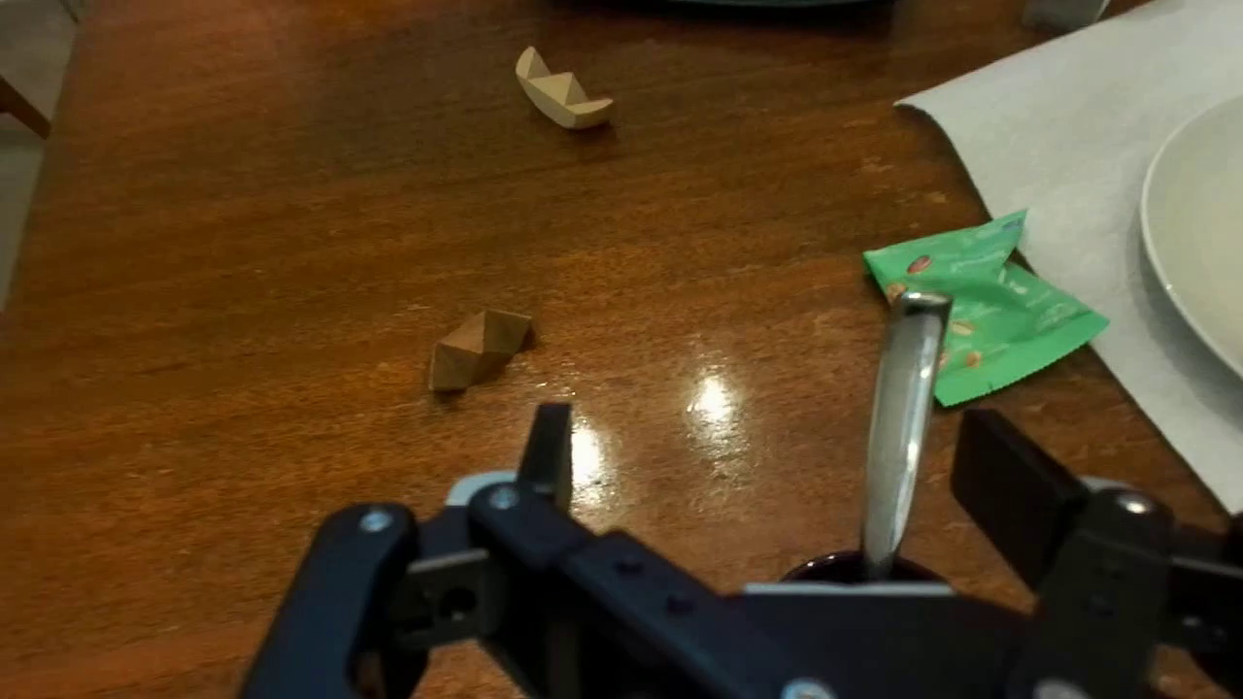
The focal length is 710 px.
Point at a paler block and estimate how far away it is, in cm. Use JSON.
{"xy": [563, 93], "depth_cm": 43.6}
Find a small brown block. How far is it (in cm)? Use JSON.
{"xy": [481, 350], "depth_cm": 36.6}
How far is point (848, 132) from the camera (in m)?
0.433
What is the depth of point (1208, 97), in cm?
41.9
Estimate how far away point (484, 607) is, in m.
0.115
